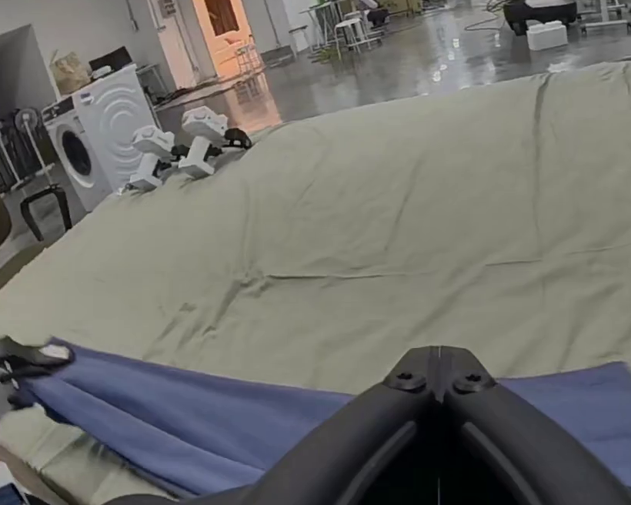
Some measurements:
* **depth of the surface at (159, 178):** 1344mm
* **depth to the surface at (336, 192):** 795mm
* **the surface at (584, 83)/the surface at (529, 1) closer to camera:** The surface at (584, 83)
* **the surface at (315, 449) distance from viewpoint:** 78mm
* **foreground pick, the surface at (195, 189) vs the surface at (107, 307):** The surface at (107, 307)
